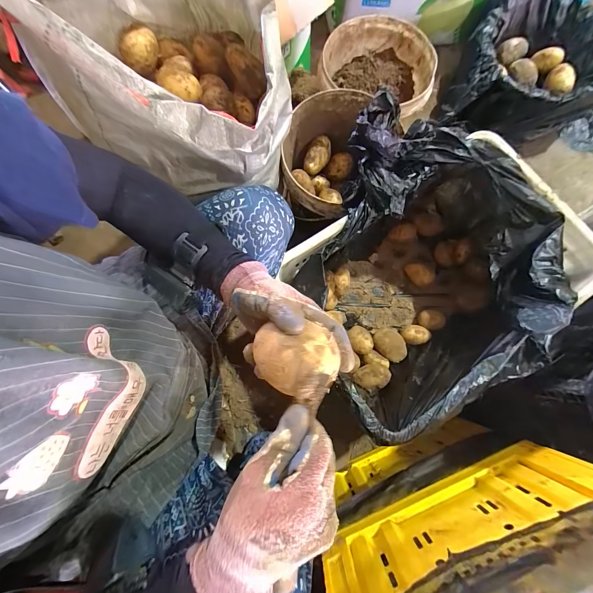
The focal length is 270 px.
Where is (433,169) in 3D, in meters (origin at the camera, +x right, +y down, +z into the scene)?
(0.254, -0.237, 0.508)

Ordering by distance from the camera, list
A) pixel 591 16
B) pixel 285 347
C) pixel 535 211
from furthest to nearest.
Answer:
pixel 591 16 > pixel 535 211 > pixel 285 347

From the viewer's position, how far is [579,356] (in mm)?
478

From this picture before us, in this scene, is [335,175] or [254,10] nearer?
[254,10]

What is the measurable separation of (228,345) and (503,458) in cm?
60.0

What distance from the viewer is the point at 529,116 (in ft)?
2.507

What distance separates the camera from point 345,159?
64.9 centimetres

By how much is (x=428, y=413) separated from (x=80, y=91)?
2.079ft

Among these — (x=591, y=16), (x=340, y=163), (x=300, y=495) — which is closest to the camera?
(x=300, y=495)

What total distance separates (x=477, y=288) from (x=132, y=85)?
79.1cm

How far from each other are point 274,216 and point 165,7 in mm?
385

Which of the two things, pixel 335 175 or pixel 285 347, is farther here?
pixel 335 175

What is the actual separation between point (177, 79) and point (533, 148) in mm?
1000

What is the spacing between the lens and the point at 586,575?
25.5cm

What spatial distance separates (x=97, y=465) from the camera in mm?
258

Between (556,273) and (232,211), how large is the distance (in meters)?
0.564

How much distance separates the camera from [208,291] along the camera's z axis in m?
0.388

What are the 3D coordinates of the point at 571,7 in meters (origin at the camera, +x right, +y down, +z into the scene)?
(0.791, -0.832, 0.786)

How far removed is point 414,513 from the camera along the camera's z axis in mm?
431

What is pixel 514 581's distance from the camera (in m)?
0.274

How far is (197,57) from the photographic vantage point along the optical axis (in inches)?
17.67

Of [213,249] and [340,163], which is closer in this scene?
[213,249]

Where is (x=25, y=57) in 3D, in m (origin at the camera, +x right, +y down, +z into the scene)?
(-0.305, -0.269, 0.307)
